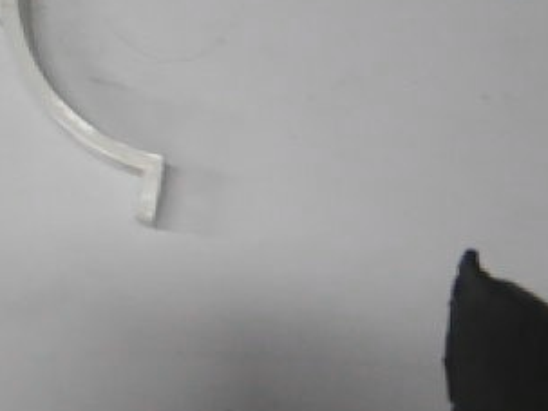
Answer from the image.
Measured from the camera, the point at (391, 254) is 29.3 centimetres away.
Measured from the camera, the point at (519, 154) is 30.0 centimetres away.
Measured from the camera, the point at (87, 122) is 29.1 centimetres away.
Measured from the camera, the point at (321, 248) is 29.1 centimetres away.
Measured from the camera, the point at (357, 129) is 29.7 centimetres away.
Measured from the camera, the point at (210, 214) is 29.0 centimetres away.
